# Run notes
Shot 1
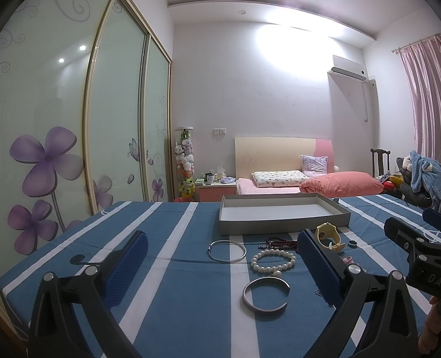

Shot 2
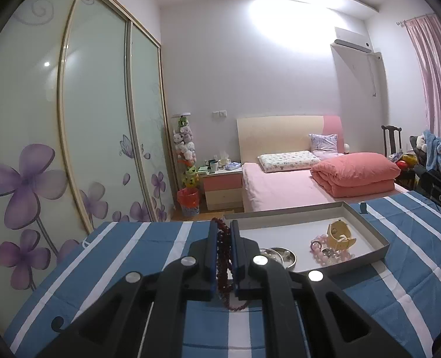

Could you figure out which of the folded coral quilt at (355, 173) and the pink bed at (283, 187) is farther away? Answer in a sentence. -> I'd go with the pink bed.
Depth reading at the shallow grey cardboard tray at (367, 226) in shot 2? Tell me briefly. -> About 11.0 in from the camera.
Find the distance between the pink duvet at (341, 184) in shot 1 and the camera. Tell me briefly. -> Estimated at 47.1 in.
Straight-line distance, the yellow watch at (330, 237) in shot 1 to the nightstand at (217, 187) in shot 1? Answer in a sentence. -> I get 72.3 in.
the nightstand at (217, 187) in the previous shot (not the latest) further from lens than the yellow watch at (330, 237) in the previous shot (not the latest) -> yes
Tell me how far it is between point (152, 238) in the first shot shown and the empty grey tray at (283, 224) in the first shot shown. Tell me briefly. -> Roughly 11.2 in.
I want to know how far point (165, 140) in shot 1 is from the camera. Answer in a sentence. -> I'd say 87.9 in.
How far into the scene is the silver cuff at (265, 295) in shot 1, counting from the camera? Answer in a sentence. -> The camera is 7.6 in from the silver cuff at (265, 295) in shot 1.
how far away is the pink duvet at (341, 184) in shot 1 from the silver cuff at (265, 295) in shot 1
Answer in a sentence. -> They're about 53.4 in apart.
